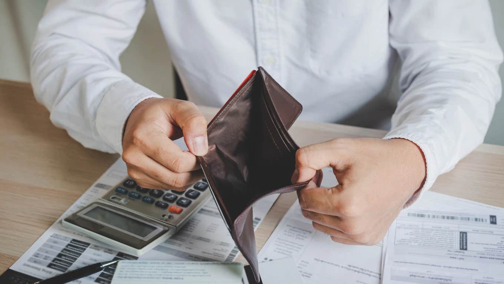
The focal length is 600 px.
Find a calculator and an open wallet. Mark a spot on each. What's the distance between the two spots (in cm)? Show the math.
Calculator: at (138, 215), depth ≈ 50.8 cm
Open wallet: at (252, 154), depth ≈ 48.3 cm
Gap in the image plane ≈ 10.9 cm
Depth gap = 50.8 − 48.3 = 2.5 cm
Total distance = √(gap in the image plane² + depth gap²) = √(10.9² + 2.5²) = 11.2 cm
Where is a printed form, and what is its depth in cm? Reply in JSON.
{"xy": [90, 250], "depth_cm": 48.6}
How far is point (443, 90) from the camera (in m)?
0.559
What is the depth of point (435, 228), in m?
0.490
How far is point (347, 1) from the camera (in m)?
0.632
